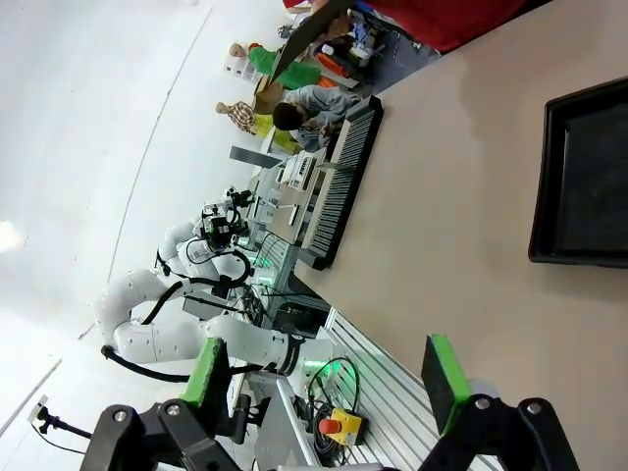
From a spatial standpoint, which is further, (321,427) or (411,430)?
(321,427)

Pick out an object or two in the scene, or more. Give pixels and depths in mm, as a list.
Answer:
- black shallow tray (588, 176): 274 mm

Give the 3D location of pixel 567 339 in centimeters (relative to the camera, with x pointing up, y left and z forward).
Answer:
(-9.0, -23.7, 26.2)

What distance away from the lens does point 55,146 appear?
405.1cm

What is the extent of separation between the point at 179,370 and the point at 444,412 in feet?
15.639

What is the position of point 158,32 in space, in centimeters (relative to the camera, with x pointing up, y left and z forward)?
(315.3, 234.6, 426.3)

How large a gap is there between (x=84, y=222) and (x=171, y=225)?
4.487 feet

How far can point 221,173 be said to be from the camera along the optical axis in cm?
502.2

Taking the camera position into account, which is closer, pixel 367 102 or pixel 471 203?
pixel 471 203

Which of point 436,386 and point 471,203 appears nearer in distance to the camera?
point 436,386

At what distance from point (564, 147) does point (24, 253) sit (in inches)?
241.45

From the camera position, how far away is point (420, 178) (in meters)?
0.617

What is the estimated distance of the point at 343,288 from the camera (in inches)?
30.93

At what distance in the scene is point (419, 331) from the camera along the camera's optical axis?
48.9 centimetres

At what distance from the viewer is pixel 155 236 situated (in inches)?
191.74

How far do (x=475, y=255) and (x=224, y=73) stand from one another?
17.244 feet

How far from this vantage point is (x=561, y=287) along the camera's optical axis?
0.287 metres

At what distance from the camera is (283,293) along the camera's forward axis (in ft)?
6.951
